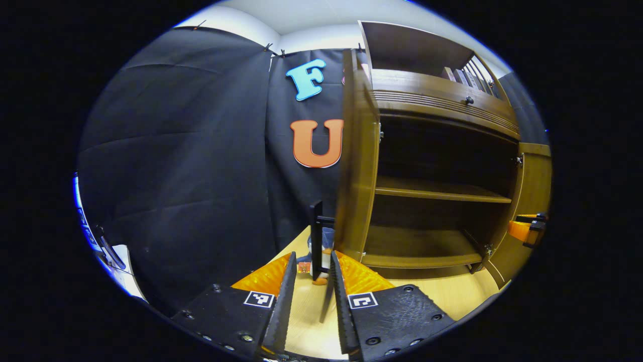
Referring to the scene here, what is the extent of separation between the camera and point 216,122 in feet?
1.771

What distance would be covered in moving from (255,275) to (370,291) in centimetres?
7.8

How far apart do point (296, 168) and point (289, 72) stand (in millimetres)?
709

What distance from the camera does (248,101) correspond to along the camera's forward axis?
654 mm

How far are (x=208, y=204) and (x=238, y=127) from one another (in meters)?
0.424

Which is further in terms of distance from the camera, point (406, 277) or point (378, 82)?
point (406, 277)

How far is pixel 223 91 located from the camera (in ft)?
1.690

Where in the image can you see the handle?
[316,242]

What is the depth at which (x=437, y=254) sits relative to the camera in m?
0.421

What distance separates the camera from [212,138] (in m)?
0.543

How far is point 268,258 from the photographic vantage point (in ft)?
2.971

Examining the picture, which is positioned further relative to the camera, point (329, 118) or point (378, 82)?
point (329, 118)

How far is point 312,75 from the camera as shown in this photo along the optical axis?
0.748 meters

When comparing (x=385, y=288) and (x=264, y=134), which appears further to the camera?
(x=264, y=134)

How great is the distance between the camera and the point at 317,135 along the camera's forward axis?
2.713 ft

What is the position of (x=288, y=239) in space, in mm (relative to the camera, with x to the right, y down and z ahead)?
(-226, 448, 1038)

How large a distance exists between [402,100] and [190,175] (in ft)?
2.499

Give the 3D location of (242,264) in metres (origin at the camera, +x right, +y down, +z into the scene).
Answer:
(-0.448, 0.529, 0.731)
